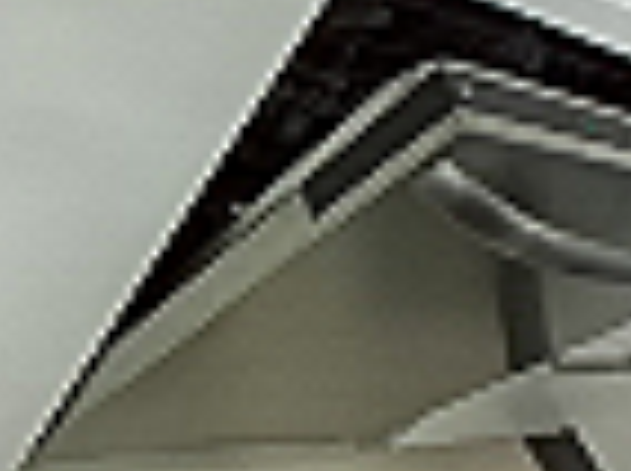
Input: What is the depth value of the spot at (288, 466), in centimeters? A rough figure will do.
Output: The depth is 133 centimeters.
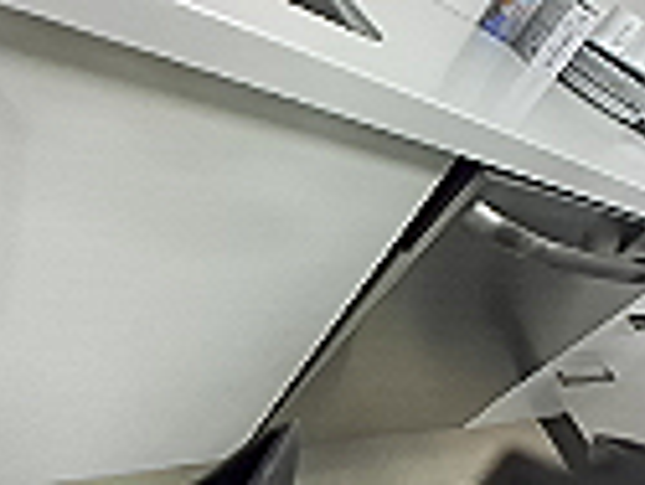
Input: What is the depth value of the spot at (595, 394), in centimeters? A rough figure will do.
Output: The depth is 133 centimeters.
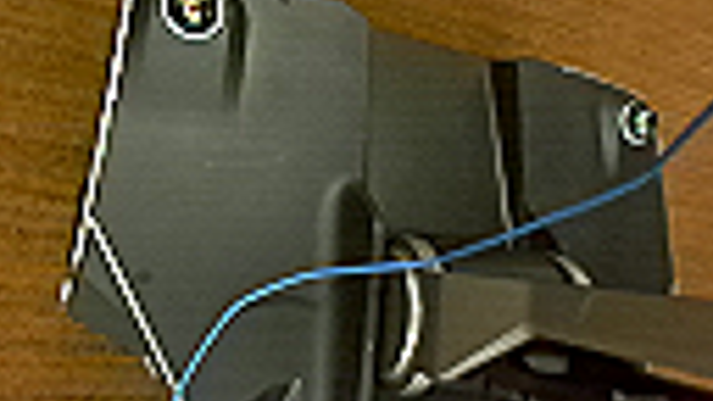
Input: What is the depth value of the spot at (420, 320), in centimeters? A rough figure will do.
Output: The depth is 37 centimeters.
